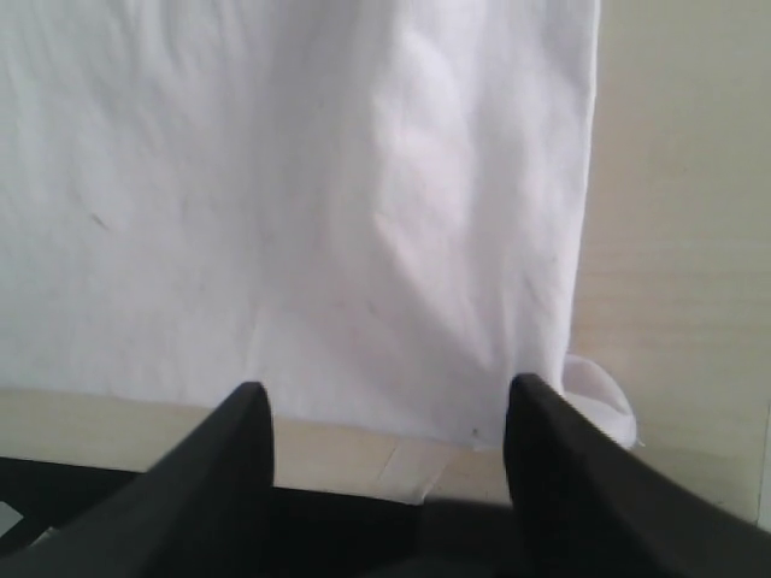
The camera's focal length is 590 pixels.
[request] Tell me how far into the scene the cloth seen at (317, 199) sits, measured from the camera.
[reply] ~189 millimetres
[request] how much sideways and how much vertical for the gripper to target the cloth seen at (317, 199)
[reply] left by 22 millimetres / up by 27 millimetres
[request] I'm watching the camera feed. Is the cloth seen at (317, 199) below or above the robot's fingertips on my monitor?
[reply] above
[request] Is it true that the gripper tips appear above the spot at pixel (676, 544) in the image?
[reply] yes
